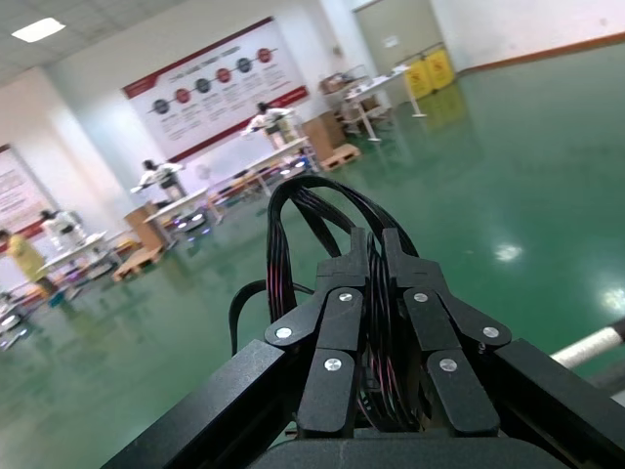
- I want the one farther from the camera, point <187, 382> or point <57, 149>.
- point <57, 149>
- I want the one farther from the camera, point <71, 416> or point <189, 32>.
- point <189, 32>
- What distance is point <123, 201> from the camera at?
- Roughly 8.78 m from the viewpoint.
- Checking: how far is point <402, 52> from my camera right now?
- 8.70 m.
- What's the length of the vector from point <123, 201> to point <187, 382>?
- It comes to 6.38 m.
